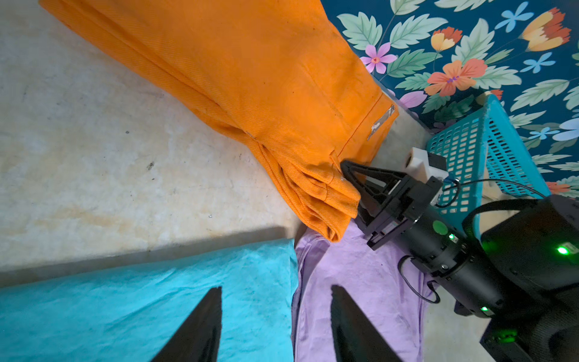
What's the forward offset of the clamp at 349,178 from the fingertips along the tool axis? Answer in centimetres.
16.0 centimetres.

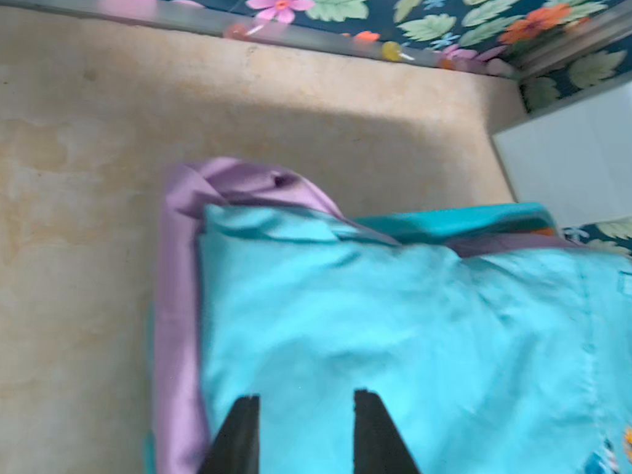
What's the forward offset of the turquoise pants at 413,352 from the fingertips along the tool axis? Answer in centimetres.
7.3 centimetres.

